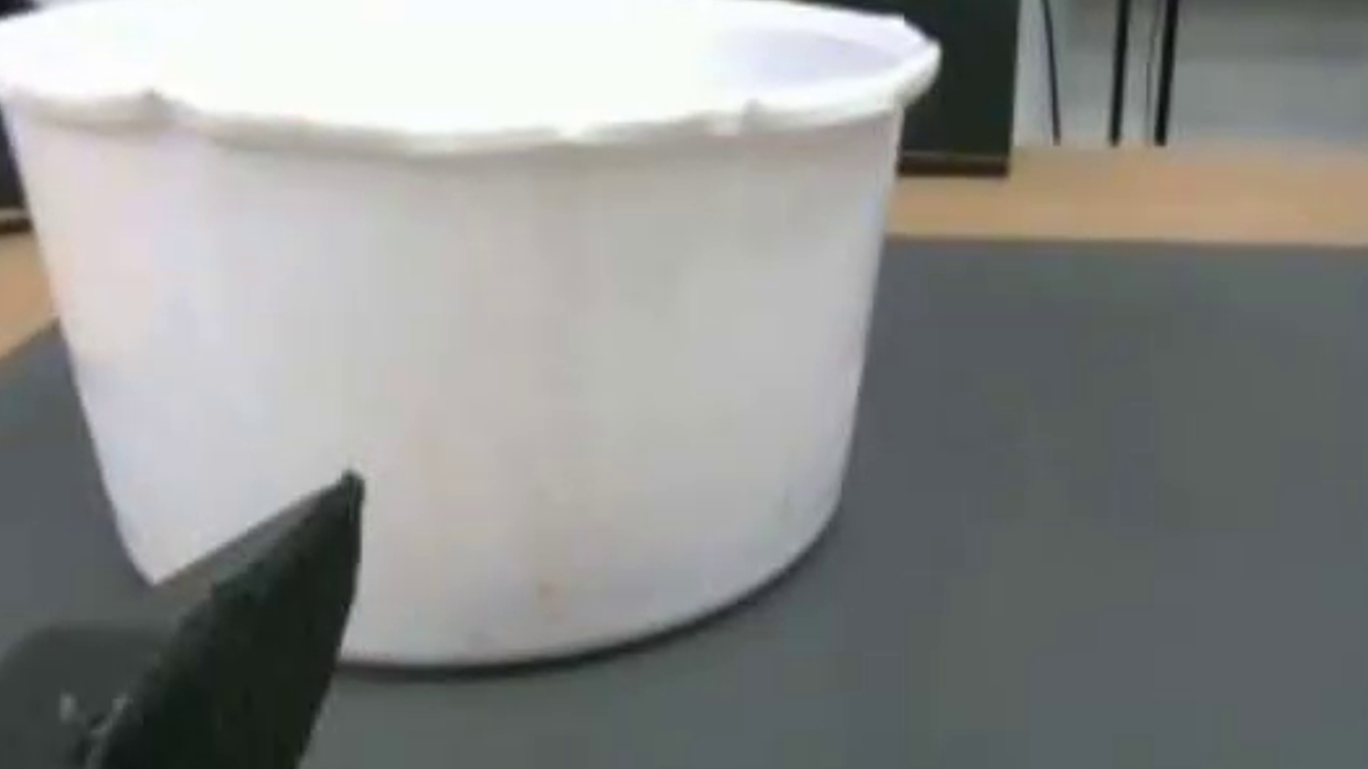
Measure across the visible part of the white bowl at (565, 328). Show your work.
Real size ≈ 18.0 cm
Edges: (62, 321), (867, 333)
Size in pixels = √((867 − 62)² + (333 − 321)²) = 805 px
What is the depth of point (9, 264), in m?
0.532
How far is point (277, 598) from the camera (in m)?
0.111
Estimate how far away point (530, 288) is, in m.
0.243
